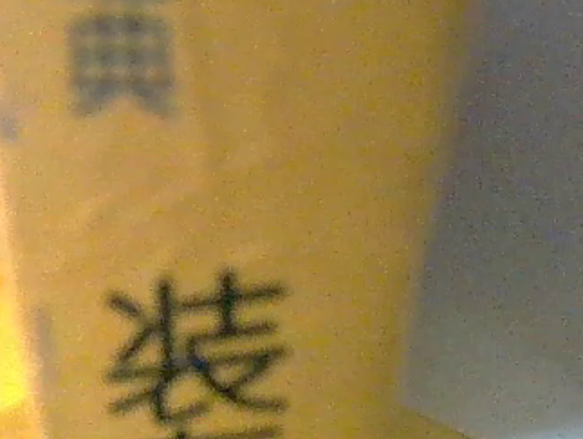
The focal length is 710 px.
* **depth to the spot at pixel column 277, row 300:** 44 millimetres.
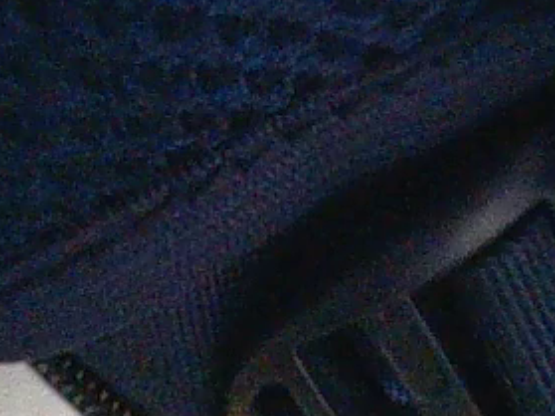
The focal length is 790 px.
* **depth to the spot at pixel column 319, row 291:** 80 millimetres.
